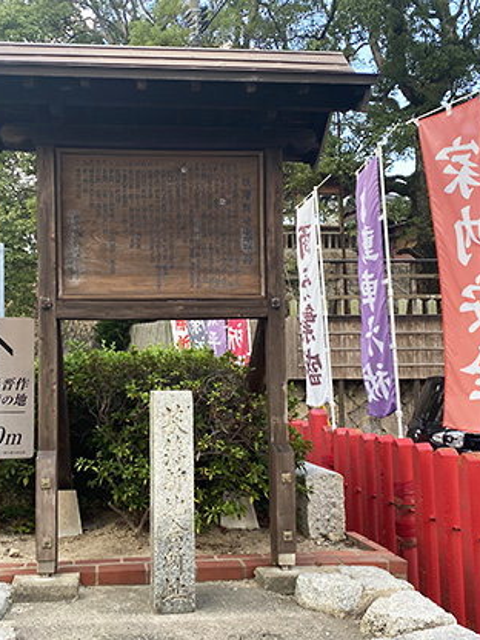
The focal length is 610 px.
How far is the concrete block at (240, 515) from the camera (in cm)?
513.7
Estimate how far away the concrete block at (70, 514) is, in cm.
508.2
